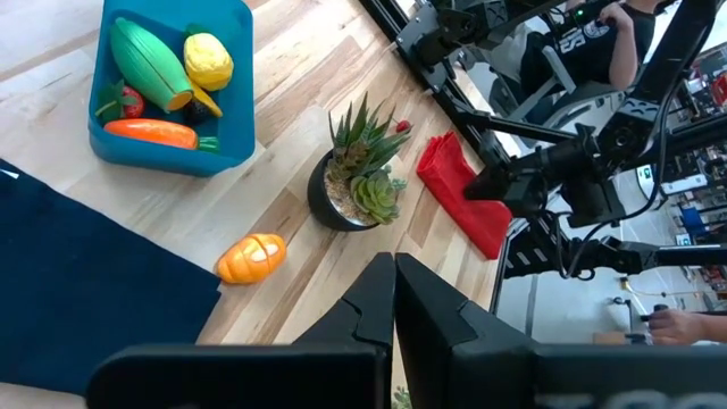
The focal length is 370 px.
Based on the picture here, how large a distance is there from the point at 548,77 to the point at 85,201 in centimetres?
207.9

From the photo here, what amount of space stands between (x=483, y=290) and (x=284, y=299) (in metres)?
0.390

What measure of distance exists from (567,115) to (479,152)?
152.4 centimetres

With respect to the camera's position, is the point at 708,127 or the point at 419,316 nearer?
the point at 419,316

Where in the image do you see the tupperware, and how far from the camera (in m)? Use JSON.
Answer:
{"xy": [170, 159], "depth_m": 0.311}

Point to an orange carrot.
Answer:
(153, 134)

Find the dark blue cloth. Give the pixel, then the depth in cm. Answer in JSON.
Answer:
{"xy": [78, 283], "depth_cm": 27.1}

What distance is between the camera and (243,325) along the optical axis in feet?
1.161

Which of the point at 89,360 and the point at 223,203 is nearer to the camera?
the point at 89,360

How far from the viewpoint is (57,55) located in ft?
1.027

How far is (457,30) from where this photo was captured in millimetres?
621

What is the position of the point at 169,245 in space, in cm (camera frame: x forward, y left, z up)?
(33.0, 17.7, -3.5)

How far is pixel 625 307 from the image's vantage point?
393.0cm

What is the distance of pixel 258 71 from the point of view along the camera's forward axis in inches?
17.88

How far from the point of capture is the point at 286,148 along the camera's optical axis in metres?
0.449

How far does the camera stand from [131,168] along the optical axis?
0.327 m

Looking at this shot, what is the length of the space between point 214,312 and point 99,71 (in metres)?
0.221

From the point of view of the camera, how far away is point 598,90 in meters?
1.768

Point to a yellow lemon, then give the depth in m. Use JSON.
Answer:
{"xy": [209, 60], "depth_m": 0.357}

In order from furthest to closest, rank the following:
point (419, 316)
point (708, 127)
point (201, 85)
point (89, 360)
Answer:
point (708, 127)
point (201, 85)
point (89, 360)
point (419, 316)

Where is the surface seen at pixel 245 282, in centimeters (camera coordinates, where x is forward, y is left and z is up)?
(35.2, 11.5, -7.2)
